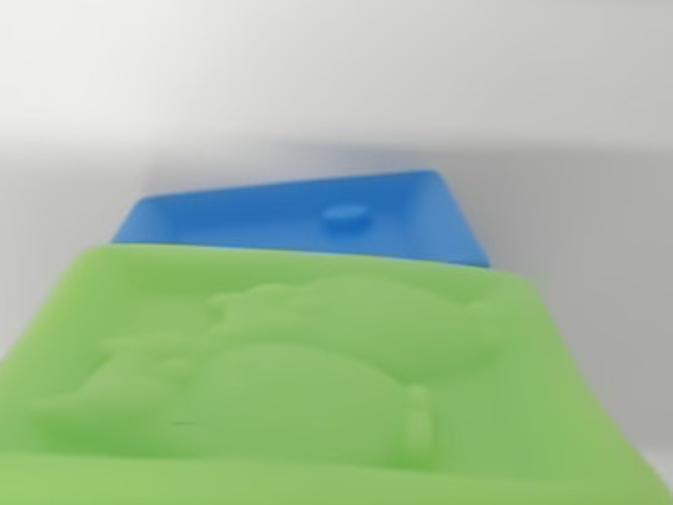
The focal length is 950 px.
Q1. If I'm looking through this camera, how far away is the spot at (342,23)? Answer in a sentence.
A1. Measured from the camera, the spot at (342,23) is 16.0 cm away.

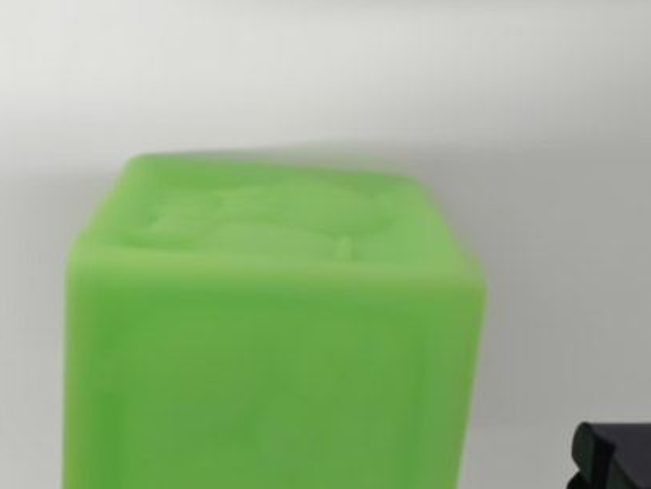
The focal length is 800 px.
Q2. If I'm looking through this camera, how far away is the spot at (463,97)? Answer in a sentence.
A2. Measured from the camera, the spot at (463,97) is 13.9 cm away.

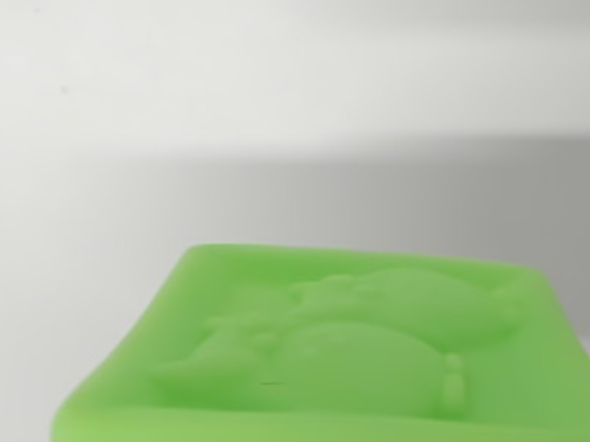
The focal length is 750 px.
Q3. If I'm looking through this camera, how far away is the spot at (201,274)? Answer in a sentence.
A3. Measured from the camera, the spot at (201,274) is 9.7 cm away.

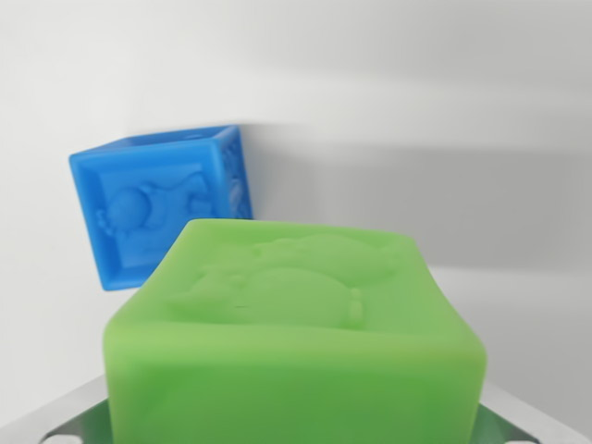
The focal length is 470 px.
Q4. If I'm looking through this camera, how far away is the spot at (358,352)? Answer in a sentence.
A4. Measured from the camera, the spot at (358,352) is 7.1 cm away.

